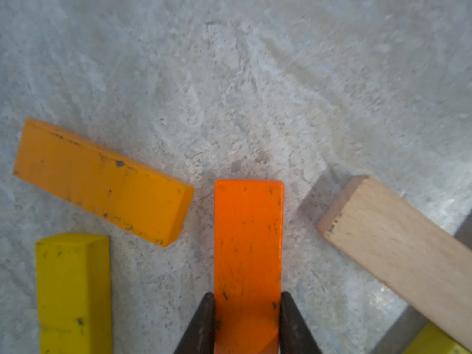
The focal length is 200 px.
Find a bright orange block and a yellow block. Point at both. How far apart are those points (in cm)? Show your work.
Bright orange block: pixel (247, 252), depth: about 8.4 cm
Yellow block: pixel (74, 299), depth: about 9.8 cm
Offset in the image plane: about 8.8 cm
Depth offset = 9.8 - 8.4 = 1.4 cm
Distance = sqrt(offset in the image plane^2 + depth offset^2) = sqrt(8.8^2 + 1.4^2) = 8.9 cm
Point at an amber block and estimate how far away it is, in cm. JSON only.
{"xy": [102, 182], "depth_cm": 9.4}
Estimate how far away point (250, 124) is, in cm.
9.7
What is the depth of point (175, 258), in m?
0.106
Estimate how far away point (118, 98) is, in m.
0.105
